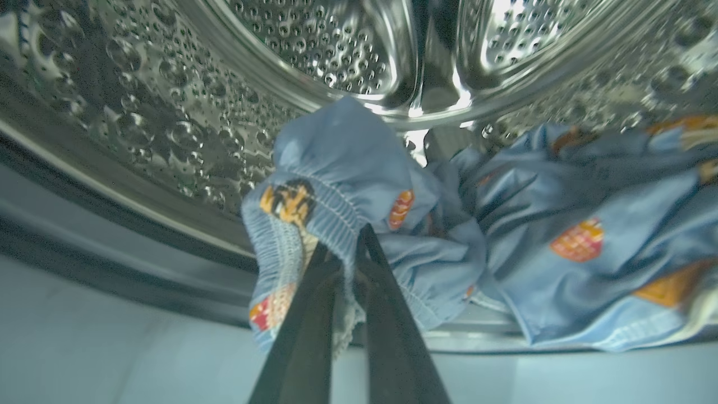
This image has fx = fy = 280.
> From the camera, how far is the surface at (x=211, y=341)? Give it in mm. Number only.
128
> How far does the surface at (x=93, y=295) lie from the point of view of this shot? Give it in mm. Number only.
104
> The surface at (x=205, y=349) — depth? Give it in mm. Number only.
125
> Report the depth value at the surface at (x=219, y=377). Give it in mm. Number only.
123
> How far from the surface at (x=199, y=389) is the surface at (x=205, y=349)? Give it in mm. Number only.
16
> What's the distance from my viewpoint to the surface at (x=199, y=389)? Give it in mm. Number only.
117
